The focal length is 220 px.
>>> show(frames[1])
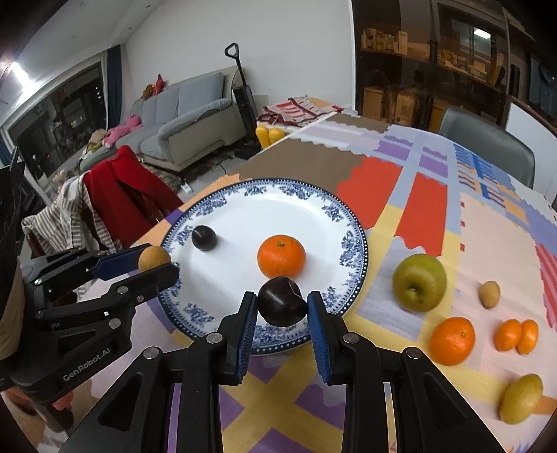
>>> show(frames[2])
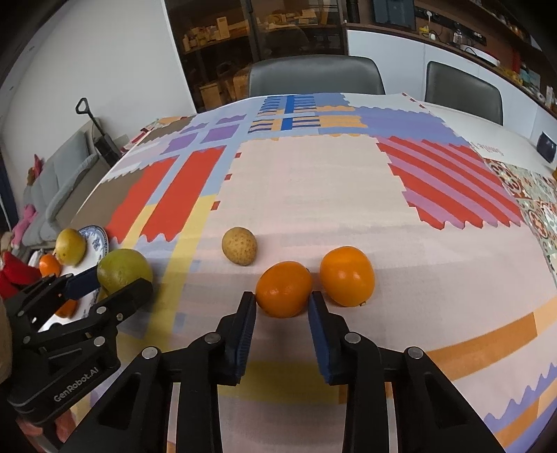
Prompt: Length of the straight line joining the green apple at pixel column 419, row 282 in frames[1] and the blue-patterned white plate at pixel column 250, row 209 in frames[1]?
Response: Roughly 19.8 cm

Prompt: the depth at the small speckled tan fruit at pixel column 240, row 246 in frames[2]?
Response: Roughly 14.4 cm

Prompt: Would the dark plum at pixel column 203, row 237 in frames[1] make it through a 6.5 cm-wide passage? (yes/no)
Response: Yes

